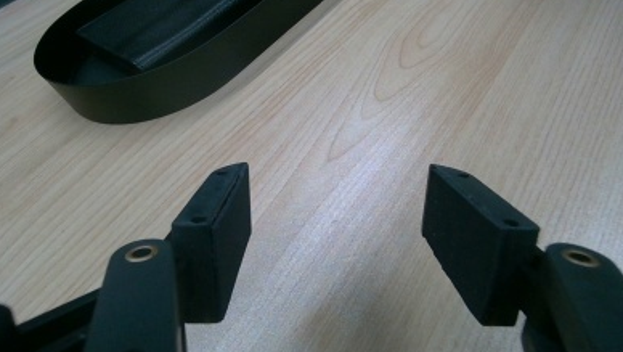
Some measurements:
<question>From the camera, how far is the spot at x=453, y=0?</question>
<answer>0.231m.</answer>
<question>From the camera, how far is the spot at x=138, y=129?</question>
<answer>0.209m.</answer>
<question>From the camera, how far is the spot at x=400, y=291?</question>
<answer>0.127m.</answer>
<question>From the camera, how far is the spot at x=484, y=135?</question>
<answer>0.161m.</answer>
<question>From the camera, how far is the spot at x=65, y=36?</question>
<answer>0.251m.</answer>
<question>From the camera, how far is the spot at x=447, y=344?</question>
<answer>0.115m.</answer>
